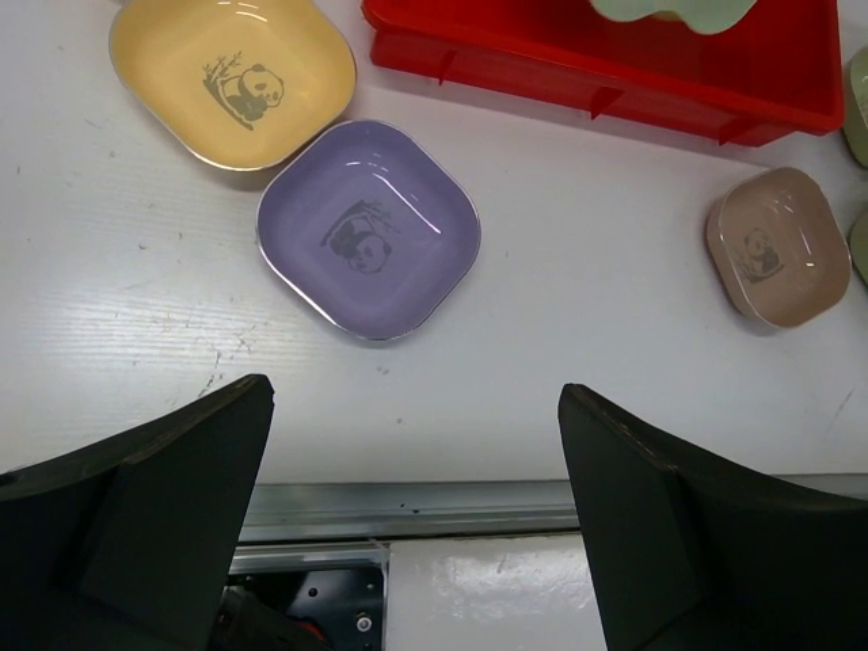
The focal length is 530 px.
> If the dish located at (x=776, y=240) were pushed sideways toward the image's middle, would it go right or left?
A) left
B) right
A
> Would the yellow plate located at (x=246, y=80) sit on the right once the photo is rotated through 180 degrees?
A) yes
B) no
A
